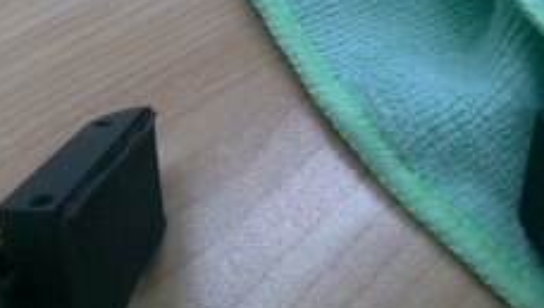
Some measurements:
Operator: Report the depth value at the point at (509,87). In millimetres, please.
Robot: Around 93 millimetres.
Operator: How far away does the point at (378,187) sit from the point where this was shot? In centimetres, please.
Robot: Around 10.6 centimetres.
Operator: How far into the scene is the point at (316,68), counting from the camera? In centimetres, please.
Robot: Around 11.6 centimetres.
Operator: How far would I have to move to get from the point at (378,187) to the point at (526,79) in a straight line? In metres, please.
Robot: Around 0.035 metres.
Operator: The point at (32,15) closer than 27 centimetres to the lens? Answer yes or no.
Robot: Yes.
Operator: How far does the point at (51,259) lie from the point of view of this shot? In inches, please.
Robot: Around 2.6 inches.
